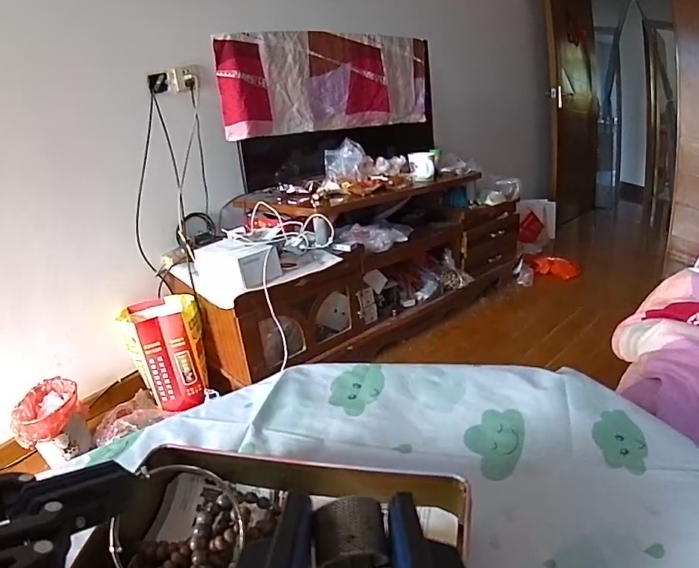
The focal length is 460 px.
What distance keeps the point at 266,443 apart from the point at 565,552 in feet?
0.72

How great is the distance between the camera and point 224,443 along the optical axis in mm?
316

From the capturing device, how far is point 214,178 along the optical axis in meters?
1.50

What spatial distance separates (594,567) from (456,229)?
159.8cm

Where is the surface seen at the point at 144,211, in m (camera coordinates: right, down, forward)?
(-0.647, -0.259, 1.368)

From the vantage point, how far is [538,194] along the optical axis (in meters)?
2.86

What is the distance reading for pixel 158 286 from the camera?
145.7cm

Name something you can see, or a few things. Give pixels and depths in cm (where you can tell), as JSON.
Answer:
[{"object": "tin", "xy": [455, 499]}, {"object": "strap", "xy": [350, 536], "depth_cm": 9.6}]

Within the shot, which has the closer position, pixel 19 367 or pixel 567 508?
pixel 567 508

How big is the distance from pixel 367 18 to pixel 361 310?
1.25 metres

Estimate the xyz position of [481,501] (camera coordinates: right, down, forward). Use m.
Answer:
(0.083, 0.132, 0.254)

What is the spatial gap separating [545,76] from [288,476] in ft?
10.43

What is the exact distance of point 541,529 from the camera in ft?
0.74

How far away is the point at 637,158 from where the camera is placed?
3.89 m

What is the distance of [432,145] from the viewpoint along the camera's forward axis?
195.2 cm

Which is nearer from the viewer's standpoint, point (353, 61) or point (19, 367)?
point (19, 367)

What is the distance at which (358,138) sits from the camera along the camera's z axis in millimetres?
1670

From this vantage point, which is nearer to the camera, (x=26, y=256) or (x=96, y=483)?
(x=96, y=483)
